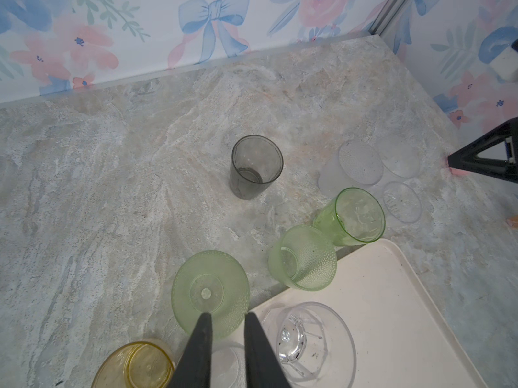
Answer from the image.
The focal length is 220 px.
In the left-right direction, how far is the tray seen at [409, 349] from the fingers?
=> Right 26.2 cm
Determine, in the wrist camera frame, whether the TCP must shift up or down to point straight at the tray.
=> Down
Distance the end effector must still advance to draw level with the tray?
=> Approximately 12.6 cm
